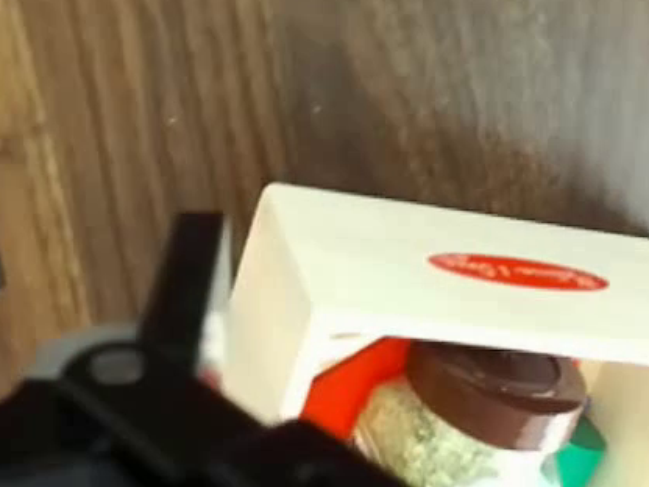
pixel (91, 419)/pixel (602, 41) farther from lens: pixel (602, 41)
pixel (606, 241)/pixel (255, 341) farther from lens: pixel (606, 241)
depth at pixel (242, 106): 0.303 meters
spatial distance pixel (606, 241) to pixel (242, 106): 0.123 meters
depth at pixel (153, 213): 0.316 meters
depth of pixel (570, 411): 0.291 meters
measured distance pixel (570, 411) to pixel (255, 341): 0.082 meters
